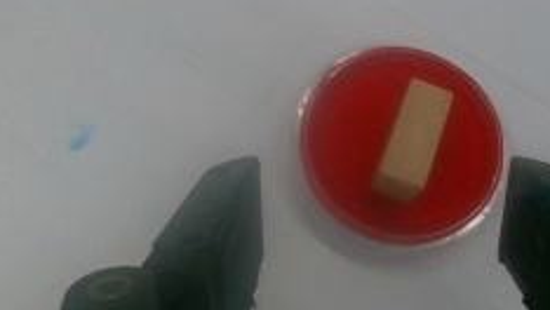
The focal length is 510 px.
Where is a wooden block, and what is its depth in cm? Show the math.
Location: (412, 137)
Edge pixels: (394, 195), (434, 85)
Size in pixels = sqrt((434 - 394)**2 + (195 - 85)**2) = 117 px
Real size ~ 3.9 cm
Depth = focal length * real size / size in pixels = 510 * 3.9 / 117 = 17.0 cm
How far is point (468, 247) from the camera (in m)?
0.20
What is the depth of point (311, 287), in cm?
18.4
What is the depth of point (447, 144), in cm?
19.0
